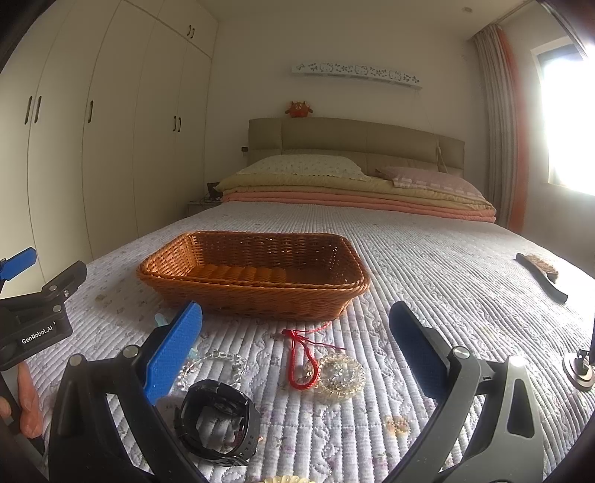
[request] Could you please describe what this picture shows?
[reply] The picture shows a bedroom in which a basket, a black watch, a red cord and other small items rest on a quilted bed, with black and blue gripper parts in the foreground.
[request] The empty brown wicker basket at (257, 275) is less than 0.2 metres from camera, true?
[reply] No
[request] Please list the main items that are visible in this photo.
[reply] Bed, basket, black watch, red cord, brush, pillows, wardrobe, curtain
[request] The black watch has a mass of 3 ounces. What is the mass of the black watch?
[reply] 3 ounces
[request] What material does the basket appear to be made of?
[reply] The basket appears to be made of woven wicker.
